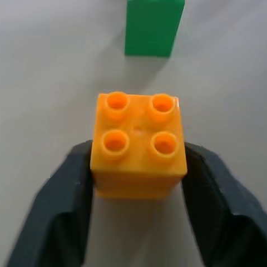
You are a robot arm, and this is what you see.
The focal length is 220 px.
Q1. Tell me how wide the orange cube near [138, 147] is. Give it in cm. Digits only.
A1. 3.3

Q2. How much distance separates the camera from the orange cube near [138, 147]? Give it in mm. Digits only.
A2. 78

